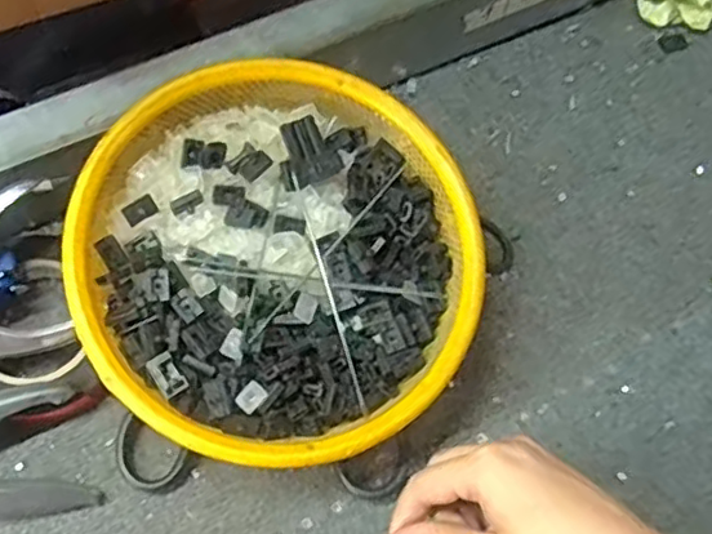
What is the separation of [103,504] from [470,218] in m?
0.283

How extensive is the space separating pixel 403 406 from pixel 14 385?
0.781 ft

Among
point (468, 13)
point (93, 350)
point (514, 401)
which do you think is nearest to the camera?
point (93, 350)

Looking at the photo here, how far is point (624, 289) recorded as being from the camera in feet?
1.807

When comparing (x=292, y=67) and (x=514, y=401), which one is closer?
(x=292, y=67)

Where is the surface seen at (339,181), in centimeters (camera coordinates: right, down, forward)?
(-1.1, -5.3, 47.7)

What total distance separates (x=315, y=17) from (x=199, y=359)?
247mm

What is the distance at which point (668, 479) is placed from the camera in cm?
49.8

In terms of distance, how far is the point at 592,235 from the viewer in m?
0.564

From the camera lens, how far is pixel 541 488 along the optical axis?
0.349 m

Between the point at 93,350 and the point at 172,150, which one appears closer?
the point at 93,350

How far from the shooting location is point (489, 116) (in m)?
0.593

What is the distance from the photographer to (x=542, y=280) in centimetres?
54.4

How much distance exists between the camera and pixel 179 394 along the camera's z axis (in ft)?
1.362

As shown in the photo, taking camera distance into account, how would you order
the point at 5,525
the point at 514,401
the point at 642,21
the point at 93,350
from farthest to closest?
the point at 642,21 → the point at 514,401 → the point at 5,525 → the point at 93,350

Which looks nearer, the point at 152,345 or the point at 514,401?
the point at 152,345

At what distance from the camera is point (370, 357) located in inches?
17.57

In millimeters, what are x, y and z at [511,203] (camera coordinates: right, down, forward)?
(111, -46, 567)

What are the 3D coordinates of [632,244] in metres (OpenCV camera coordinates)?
(0.195, -0.015, 0.565)

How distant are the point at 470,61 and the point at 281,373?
31.2 cm

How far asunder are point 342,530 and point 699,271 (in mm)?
311

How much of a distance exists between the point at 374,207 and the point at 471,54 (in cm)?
20.0

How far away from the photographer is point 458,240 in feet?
1.513
